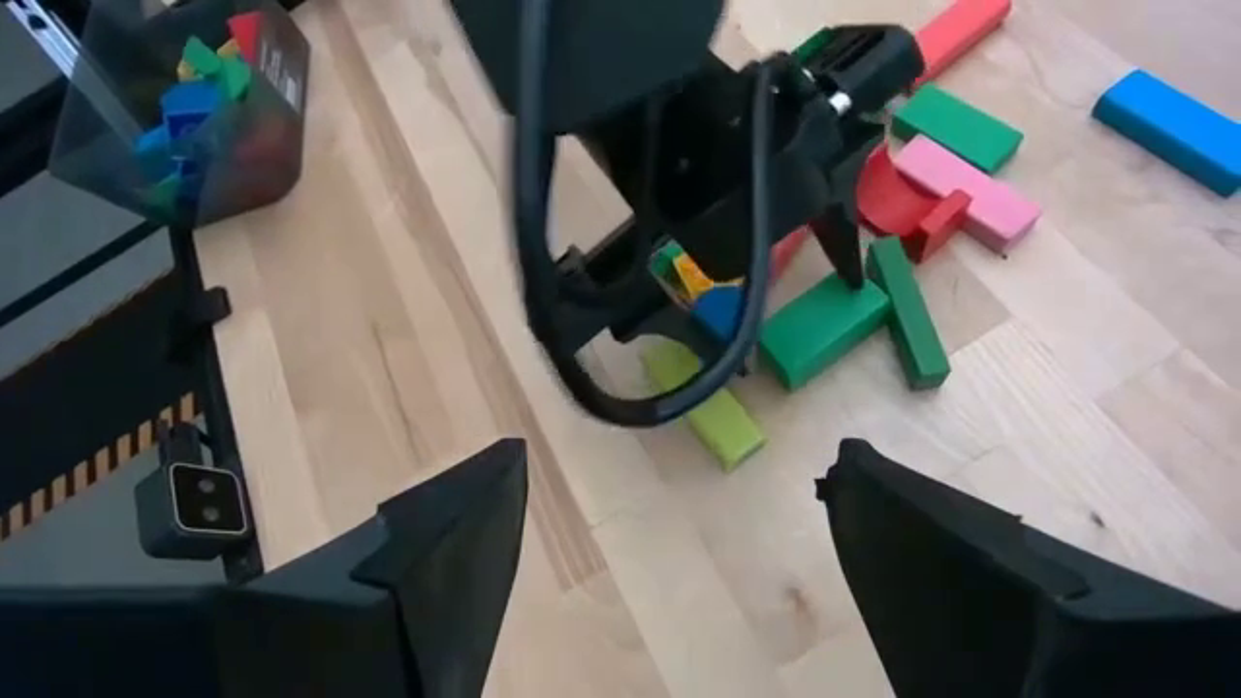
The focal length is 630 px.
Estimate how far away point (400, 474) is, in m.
0.36
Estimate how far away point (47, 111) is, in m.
0.58
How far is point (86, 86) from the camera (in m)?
0.47
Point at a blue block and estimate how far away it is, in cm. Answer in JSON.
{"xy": [1145, 107], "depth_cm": 31.1}
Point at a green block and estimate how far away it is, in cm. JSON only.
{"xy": [984, 142], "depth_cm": 32.8}
